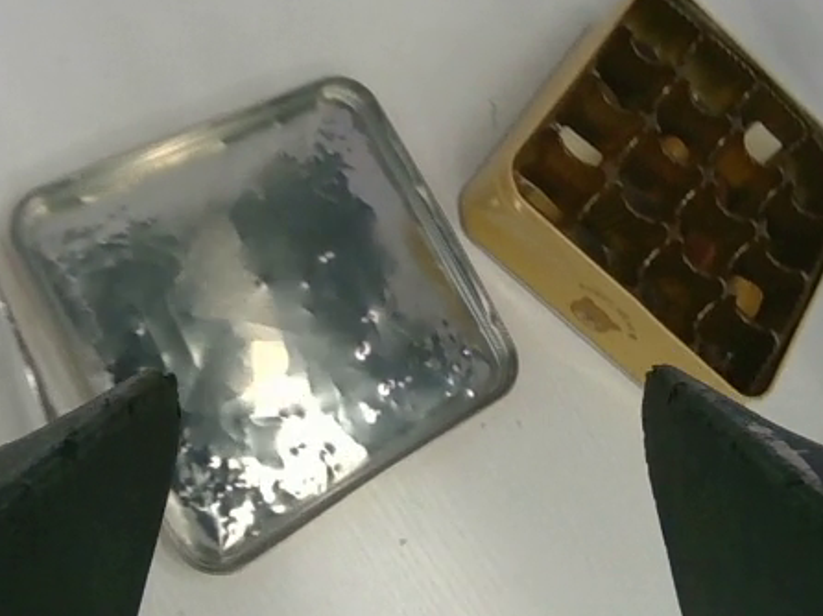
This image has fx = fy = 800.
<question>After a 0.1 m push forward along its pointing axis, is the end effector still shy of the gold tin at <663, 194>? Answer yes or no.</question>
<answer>yes</answer>
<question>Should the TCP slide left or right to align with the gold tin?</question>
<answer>right</answer>
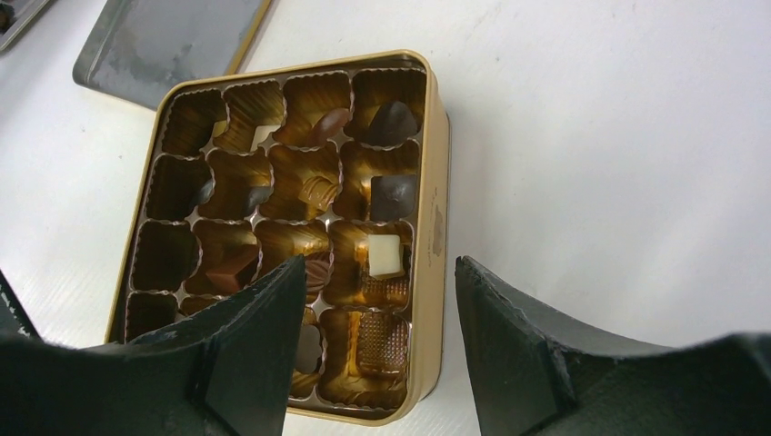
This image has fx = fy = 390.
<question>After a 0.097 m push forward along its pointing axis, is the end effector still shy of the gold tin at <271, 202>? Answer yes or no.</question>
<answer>no</answer>
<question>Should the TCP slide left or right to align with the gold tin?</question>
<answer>left</answer>
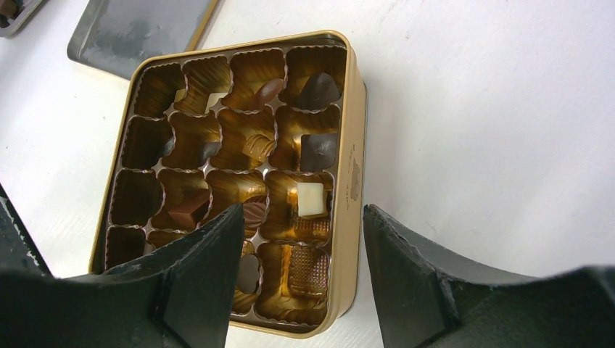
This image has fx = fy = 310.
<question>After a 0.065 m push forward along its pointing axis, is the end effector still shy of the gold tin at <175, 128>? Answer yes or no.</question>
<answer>yes</answer>
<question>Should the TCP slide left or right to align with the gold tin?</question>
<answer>left</answer>
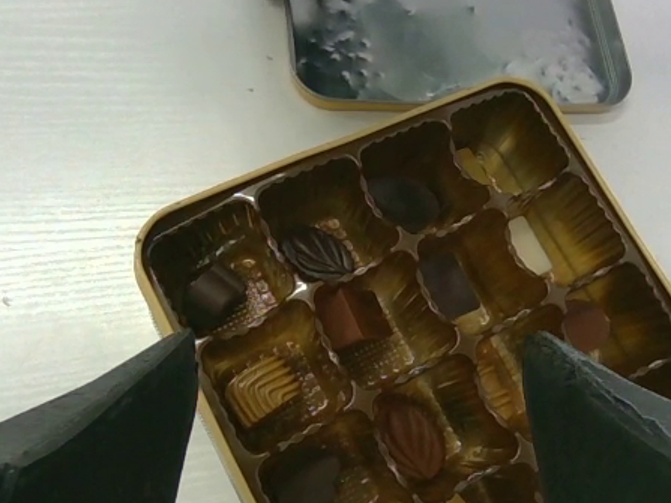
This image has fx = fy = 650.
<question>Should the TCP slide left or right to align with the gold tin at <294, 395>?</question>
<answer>left</answer>
